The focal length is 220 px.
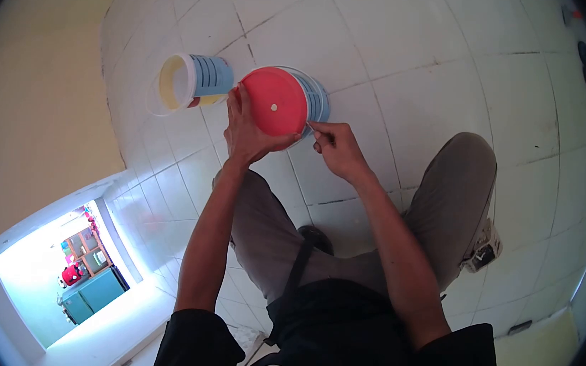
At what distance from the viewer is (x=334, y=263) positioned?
42.1 cm

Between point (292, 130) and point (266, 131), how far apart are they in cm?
6.6

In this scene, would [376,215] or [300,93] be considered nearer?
[376,215]

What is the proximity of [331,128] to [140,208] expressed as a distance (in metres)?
1.728

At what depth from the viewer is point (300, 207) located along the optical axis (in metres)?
0.731

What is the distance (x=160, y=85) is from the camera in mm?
560

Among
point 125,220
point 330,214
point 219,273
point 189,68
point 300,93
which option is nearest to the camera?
point 219,273

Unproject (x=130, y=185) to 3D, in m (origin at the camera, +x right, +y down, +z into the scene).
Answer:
(-1.300, 0.028, 1.410)

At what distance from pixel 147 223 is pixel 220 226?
1.564 meters

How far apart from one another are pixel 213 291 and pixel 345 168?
12.17 inches

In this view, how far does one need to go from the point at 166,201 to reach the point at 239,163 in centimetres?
101.4

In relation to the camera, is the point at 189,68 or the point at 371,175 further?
the point at 189,68

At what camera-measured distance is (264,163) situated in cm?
72.1

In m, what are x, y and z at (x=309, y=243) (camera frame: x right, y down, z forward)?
(0.034, 0.126, 0.444)

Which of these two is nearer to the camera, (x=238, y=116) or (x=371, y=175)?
(x=371, y=175)

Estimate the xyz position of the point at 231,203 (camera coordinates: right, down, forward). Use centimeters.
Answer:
(-11.3, 3.9, 39.3)

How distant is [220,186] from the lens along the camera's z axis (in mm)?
392

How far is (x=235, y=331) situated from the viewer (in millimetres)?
1277

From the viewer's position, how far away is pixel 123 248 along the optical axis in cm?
226.9

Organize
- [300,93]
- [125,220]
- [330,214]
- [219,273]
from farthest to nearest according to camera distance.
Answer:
[125,220]
[330,214]
[300,93]
[219,273]

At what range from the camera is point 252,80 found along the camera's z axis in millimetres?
430

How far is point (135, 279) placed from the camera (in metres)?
2.345

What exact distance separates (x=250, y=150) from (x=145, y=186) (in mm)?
1250
